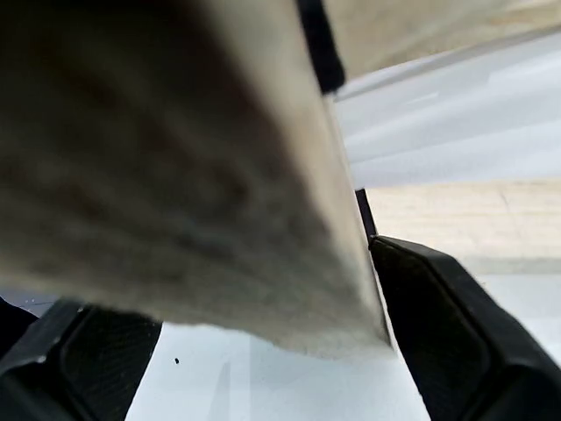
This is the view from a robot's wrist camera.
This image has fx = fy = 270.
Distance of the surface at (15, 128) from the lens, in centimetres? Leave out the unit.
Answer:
4.0
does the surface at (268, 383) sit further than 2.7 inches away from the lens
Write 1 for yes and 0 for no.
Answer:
1
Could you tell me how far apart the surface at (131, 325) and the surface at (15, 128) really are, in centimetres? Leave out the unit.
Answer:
5.3
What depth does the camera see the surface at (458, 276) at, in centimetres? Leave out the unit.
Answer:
6.1
